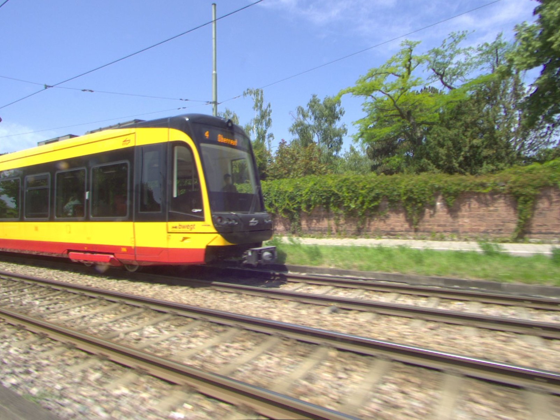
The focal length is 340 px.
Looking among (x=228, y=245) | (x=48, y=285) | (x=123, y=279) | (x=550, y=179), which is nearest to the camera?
(x=228, y=245)

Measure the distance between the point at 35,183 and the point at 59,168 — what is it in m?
1.38

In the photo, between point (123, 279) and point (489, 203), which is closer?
point (123, 279)

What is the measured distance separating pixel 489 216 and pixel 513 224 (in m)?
0.78

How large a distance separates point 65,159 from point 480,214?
13699 millimetres

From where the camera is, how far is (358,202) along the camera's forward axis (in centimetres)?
1476

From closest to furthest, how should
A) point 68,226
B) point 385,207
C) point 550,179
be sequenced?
point 68,226 < point 550,179 < point 385,207

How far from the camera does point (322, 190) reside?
15.4 meters

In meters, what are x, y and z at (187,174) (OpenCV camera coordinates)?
(-1.84, -0.68, 6.76)

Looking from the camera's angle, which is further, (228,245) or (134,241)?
(134,241)

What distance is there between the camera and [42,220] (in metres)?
9.53

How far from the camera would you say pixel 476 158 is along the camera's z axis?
22.7m

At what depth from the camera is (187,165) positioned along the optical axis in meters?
6.87

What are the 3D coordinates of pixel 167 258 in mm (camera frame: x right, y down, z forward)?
(-2302, 948, 6961)

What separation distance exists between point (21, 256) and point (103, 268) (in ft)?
15.8

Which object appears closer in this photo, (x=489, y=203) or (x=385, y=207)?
(x=489, y=203)

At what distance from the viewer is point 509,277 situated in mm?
6395

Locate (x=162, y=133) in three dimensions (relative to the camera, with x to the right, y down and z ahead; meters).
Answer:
(-2.43, -1.51, 7.09)

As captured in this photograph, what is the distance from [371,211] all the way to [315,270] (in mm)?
7191

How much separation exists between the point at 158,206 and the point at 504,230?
1191 cm

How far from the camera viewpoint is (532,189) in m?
11.9

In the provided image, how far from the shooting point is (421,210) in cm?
1369

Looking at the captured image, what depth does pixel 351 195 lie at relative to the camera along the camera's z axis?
14867 millimetres
